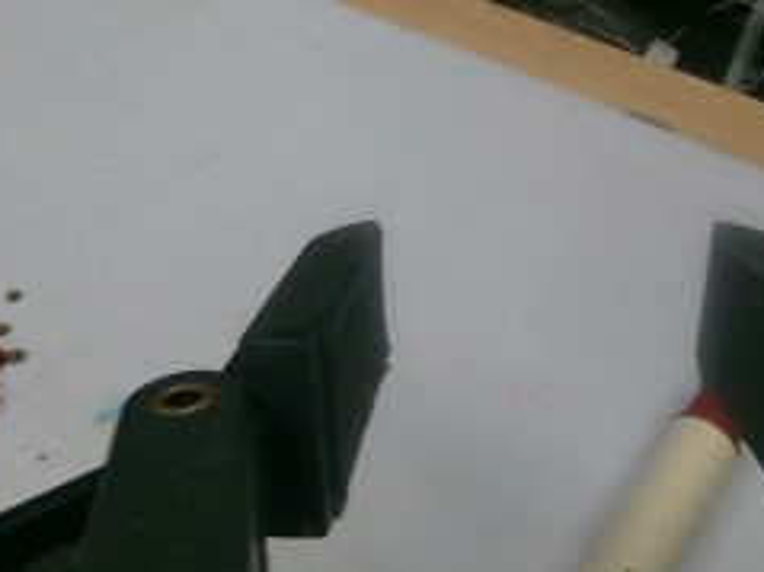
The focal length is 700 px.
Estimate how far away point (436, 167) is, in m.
0.33
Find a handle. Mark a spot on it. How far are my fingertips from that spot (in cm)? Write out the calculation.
Where the fingertips would meet: at (542, 295), depth ~ 11.2 cm
Handle: at (640, 528), depth ~ 21.2 cm
Ahead = object depth - fingertip depth = 21.2 - 11.2 = 10.0 cm
Right of the fingertips ~ 3.8 cm
Down from the fingertips ~ 7.7 cm
Distance = sqrt(ahead**2 + right**2 + down**2) = sqrt(10.0**2 + 3.8**2 + 7.7**2) = 13.2 cm
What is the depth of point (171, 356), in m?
0.24
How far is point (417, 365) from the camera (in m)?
0.25
